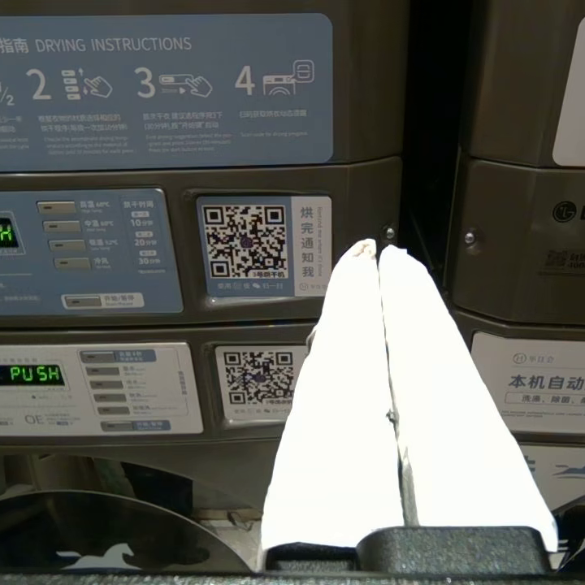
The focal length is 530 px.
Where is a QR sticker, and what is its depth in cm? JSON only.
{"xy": [247, 228], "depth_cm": 40.8}
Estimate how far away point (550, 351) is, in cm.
45.4
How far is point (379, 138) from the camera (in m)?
0.389
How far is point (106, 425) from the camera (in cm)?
50.0
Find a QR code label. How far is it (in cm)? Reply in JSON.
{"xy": [257, 370], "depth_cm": 47.9}
